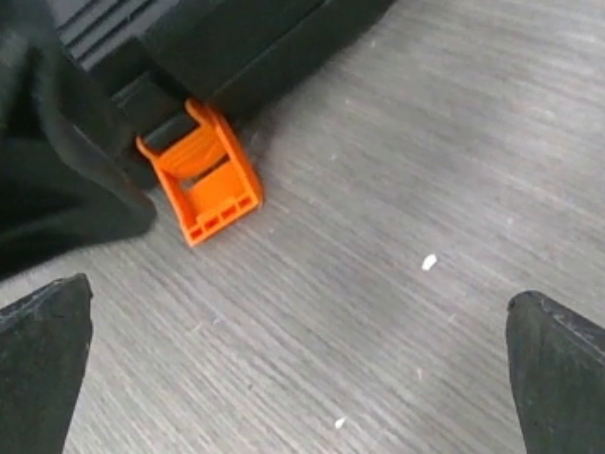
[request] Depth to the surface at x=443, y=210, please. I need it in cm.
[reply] approximately 25.4 centimeters
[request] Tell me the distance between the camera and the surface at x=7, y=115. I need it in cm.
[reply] approximately 16.8 centimeters
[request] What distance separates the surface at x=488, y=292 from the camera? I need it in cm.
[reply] approximately 23.6 centimeters
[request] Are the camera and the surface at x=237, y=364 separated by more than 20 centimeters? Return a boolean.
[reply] true
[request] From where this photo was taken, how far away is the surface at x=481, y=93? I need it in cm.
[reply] approximately 26.0 centimeters
